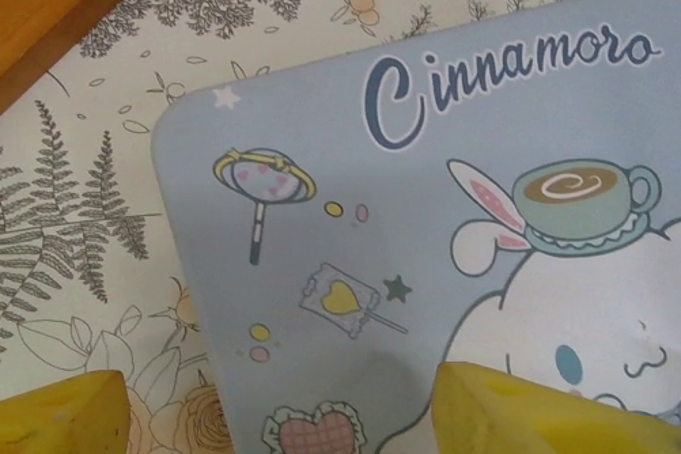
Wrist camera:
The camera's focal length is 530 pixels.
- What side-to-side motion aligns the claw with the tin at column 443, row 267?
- 0.034 m to the right, roughly.
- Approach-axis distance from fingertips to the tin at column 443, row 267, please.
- Close to 0.025 m.
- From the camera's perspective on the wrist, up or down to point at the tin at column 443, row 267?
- It's up.
